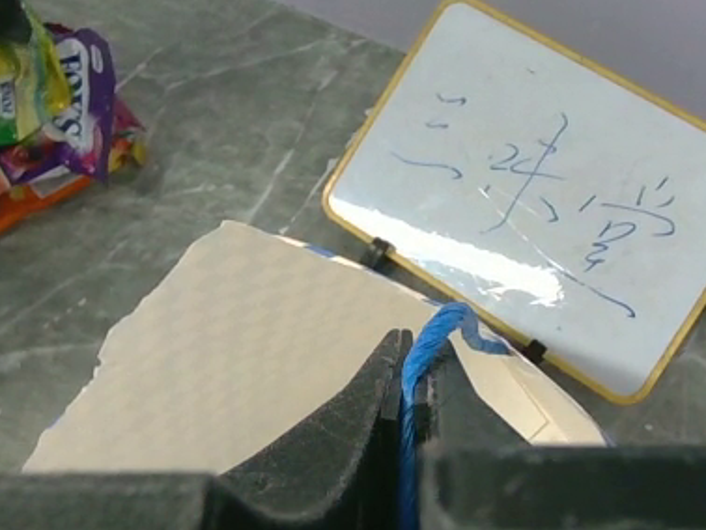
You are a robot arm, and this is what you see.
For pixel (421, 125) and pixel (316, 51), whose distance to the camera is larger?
pixel (316, 51)
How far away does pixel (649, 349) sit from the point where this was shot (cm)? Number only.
51.3
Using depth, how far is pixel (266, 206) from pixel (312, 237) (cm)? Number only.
5.2
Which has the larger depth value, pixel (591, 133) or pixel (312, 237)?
pixel (312, 237)
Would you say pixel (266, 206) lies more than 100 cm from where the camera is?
Nope
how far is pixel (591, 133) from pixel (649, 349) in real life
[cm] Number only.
16.8
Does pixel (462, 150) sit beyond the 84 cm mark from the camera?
Nope
